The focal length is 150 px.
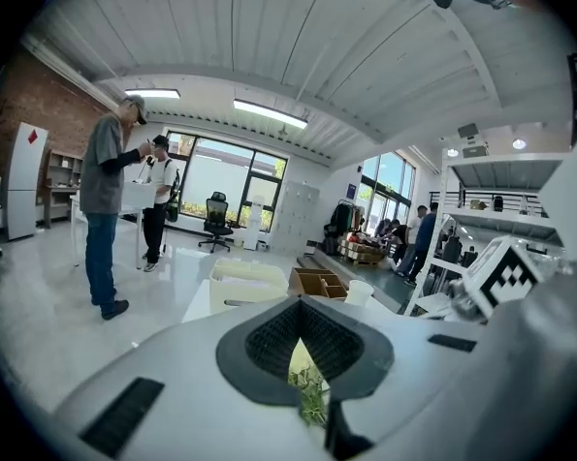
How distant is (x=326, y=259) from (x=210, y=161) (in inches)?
148.28

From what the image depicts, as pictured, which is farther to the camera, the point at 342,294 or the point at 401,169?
the point at 401,169

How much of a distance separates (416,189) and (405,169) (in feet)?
3.293

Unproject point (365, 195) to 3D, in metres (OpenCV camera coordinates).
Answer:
(2.542, -1.174, 4.420)

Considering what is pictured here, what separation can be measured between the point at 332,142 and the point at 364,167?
2083 mm

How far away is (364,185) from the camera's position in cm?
436.5

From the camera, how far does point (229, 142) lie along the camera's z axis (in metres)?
3.342

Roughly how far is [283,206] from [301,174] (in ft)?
3.767

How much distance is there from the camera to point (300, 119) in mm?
1845

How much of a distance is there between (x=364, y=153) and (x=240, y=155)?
2.965 m

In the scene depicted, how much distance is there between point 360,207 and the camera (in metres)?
3.899

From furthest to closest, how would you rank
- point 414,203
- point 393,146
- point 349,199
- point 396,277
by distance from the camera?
point 414,203
point 349,199
point 396,277
point 393,146

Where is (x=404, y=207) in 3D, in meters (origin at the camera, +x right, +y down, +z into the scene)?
(4.831, -0.926, 5.033)

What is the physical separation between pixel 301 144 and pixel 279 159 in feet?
2.274

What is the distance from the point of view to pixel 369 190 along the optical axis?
4.451 meters

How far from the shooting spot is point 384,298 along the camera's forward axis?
5.513 feet

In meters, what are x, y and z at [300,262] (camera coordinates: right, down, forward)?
(0.243, 0.691, 3.053)

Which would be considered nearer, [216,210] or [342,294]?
[342,294]

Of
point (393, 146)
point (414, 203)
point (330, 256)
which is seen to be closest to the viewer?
point (393, 146)

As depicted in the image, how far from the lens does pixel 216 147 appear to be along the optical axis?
329.9cm

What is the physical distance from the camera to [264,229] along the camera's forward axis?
12.761 ft

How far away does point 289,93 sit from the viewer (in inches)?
61.16

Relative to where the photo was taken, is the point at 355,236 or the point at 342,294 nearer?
the point at 342,294
